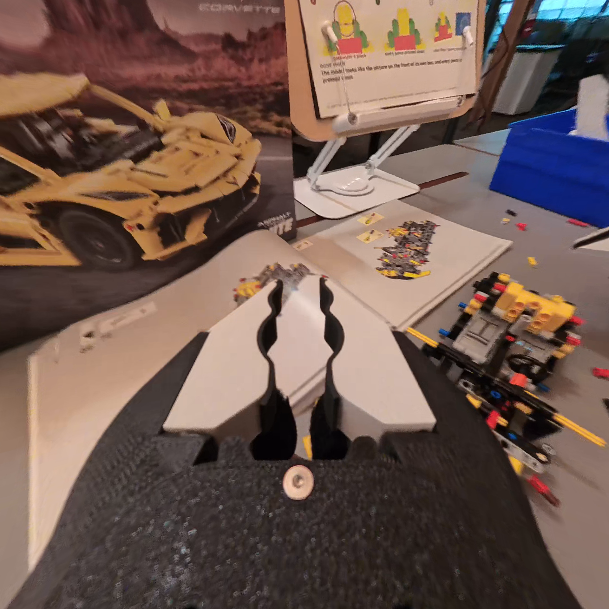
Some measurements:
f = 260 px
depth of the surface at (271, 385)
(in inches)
2.9
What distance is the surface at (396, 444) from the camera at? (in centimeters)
6.1
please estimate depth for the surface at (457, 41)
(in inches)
13.9
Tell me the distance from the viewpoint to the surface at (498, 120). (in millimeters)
3836
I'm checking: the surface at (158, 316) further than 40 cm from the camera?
nope
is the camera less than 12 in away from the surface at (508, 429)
yep
